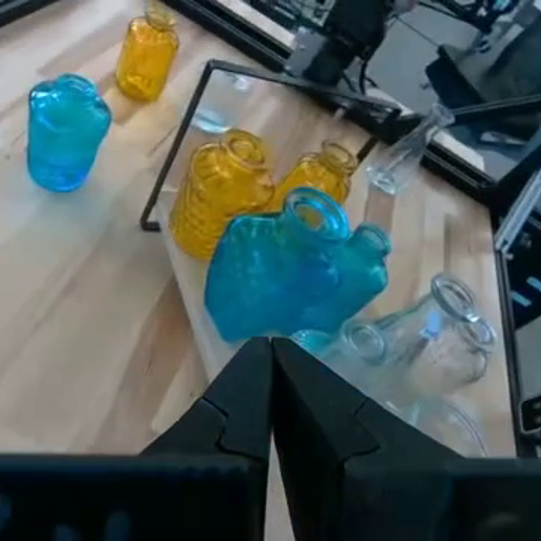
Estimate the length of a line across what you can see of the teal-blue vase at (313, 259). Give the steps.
Real size ≈ 13.2 cm
Endpoints: (209, 269), (389, 253)
Apparent size = √((389 - 209)² + (269 - 253)²) = 181 px
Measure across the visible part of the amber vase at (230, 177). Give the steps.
Real size ≈ 10.8 cm
Endpoints: (171, 234), (264, 146)
Apparent size = √((264 - 171)² + (234 - 146)²) = 128 px
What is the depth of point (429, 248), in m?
0.678
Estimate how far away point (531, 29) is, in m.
2.528
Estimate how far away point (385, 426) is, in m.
0.066
